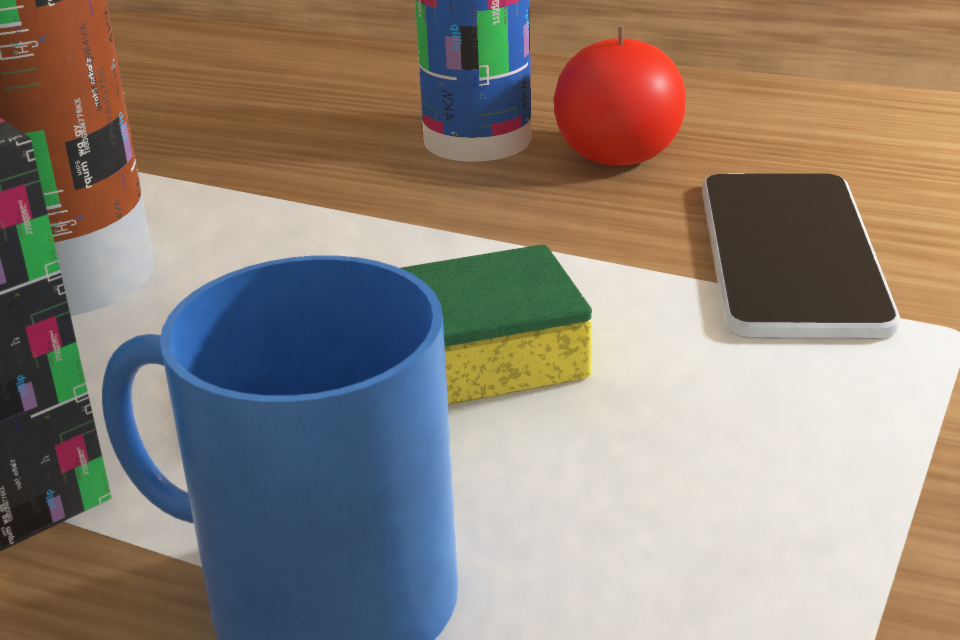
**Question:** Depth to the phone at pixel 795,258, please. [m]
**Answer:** 0.646

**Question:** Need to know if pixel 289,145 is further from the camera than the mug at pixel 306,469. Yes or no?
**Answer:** Yes.

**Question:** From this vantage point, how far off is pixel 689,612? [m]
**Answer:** 0.453

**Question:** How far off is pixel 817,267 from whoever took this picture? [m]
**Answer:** 0.638

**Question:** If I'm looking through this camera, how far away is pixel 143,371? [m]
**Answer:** 0.595

